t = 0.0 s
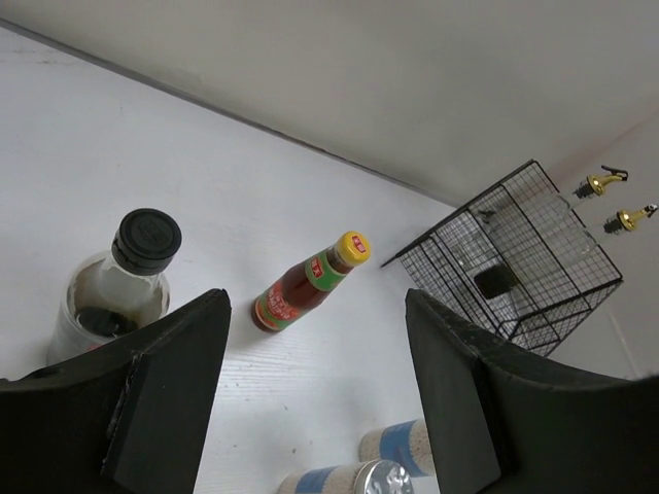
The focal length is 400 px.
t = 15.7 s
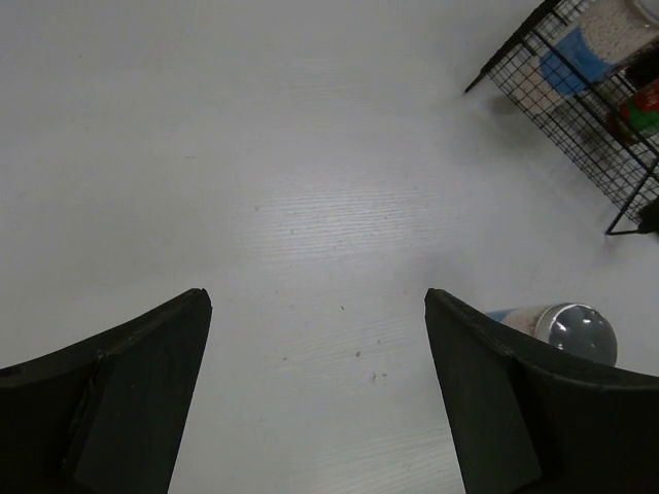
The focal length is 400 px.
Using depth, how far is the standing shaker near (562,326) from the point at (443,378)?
195 mm
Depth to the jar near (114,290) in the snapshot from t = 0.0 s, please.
234 mm
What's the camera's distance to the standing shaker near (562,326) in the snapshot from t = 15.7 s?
278 mm
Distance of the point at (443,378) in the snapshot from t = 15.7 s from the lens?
129 mm
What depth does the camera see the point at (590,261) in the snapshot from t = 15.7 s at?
474 mm
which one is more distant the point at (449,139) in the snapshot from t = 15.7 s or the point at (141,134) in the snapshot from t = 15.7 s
The point at (449,139) in the snapshot from t = 15.7 s
